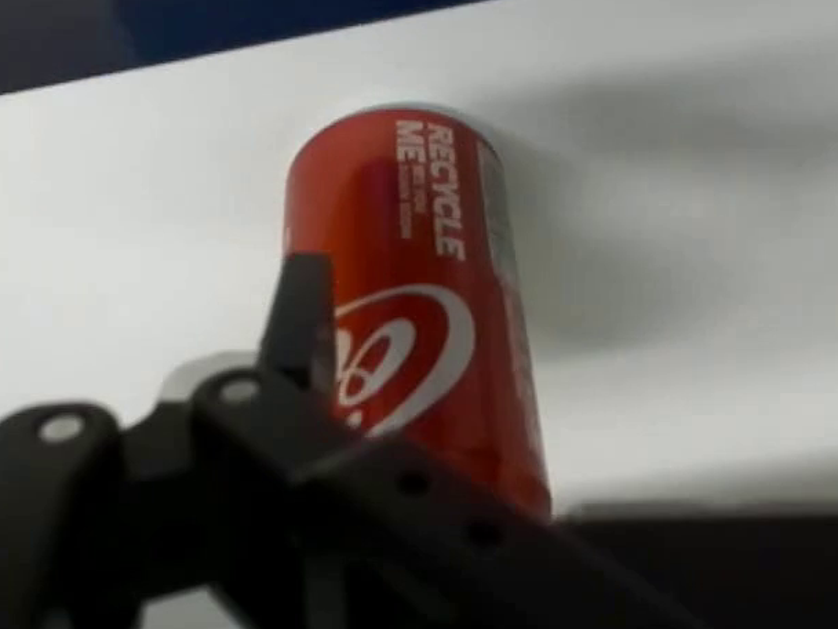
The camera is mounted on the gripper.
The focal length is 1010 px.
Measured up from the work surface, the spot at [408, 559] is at 5.9 in.
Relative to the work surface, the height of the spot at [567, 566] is 6.0 in.
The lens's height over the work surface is 7.5 in.
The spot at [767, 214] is 0.0 in above the work surface.
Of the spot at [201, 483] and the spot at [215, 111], the spot at [215, 111] is lower.
